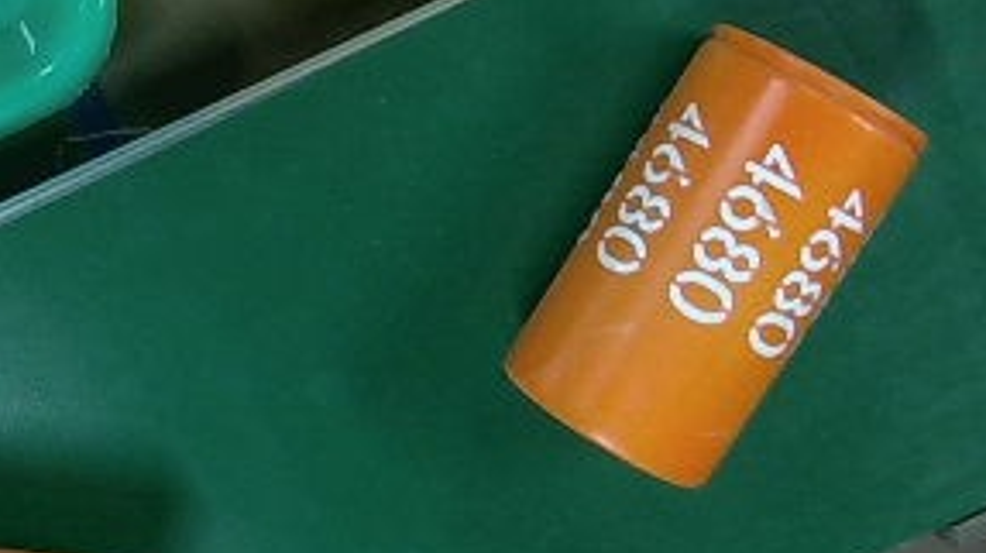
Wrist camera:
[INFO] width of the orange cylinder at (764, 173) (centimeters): 4.6
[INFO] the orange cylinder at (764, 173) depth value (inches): 11.9
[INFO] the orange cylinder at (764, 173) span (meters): 0.082
